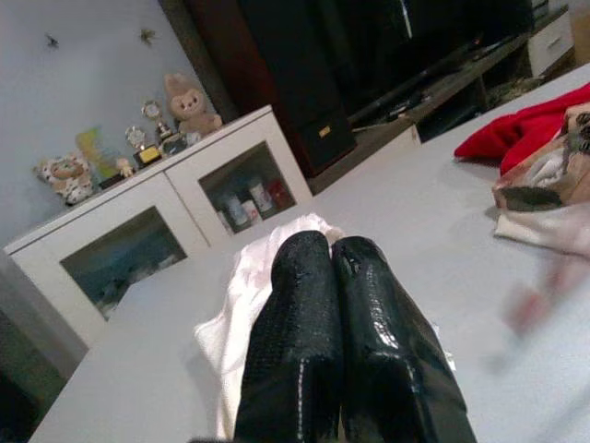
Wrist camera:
Measured from the camera, the spot at [322, 238] is 9 cm away.
The spot at [152, 269] and the spot at [322, 238] sit about 103 cm from each other.
The distance from the camera to the spot at [198, 340] is 44 cm.
The distance from the camera to the spot at [152, 269] minus the distance to the spot at [522, 331] comes out to 78 cm.
